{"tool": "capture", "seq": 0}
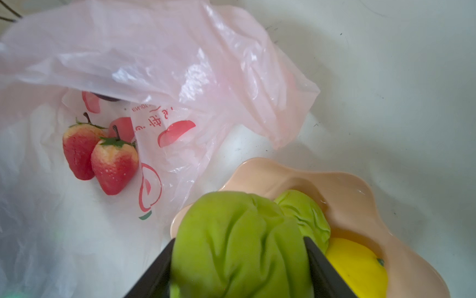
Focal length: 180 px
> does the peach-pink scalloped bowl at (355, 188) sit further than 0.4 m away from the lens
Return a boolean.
False
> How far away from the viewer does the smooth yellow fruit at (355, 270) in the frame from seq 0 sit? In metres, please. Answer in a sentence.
Its depth is about 0.157 m.
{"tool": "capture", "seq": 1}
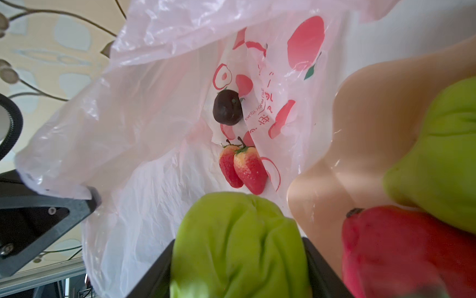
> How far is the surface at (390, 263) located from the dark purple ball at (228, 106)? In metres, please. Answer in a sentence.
It's about 0.291 m.
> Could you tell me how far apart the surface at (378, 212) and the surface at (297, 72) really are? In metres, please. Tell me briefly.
approx 0.184 m
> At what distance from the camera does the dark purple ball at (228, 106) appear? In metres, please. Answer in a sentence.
Its depth is about 0.334 m.
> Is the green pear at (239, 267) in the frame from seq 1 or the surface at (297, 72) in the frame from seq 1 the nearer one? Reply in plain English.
Closer: the green pear at (239, 267) in the frame from seq 1
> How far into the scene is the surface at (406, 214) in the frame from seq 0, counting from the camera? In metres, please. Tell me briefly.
Around 0.212 m.
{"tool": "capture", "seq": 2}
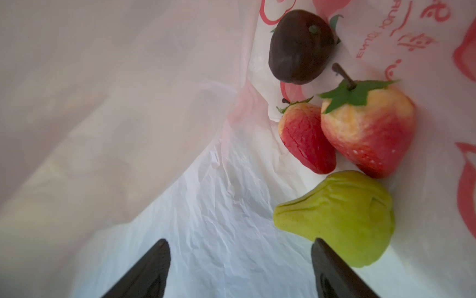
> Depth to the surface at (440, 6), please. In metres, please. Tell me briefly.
Close to 0.099 m.
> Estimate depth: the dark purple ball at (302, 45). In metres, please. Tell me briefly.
0.163 m.
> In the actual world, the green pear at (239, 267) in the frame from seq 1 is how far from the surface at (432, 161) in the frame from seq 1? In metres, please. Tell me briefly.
Roughly 0.097 m.
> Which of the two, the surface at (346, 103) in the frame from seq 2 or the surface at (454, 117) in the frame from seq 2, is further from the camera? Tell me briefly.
The surface at (346, 103) in the frame from seq 2.
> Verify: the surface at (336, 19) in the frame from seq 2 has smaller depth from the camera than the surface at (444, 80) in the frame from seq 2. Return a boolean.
False
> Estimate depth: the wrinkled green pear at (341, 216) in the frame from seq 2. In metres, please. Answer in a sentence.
That's 0.120 m.
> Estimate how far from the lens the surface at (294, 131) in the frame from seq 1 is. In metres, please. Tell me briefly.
0.236 m or so.
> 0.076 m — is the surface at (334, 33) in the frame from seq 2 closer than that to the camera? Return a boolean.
False
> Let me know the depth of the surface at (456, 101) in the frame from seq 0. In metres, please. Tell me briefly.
Around 0.215 m.
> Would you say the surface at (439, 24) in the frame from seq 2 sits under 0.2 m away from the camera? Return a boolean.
True
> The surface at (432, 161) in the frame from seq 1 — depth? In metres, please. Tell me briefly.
Looks like 0.083 m.
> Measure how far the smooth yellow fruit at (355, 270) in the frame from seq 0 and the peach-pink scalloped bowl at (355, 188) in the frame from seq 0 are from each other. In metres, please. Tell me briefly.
About 0.065 m apart.
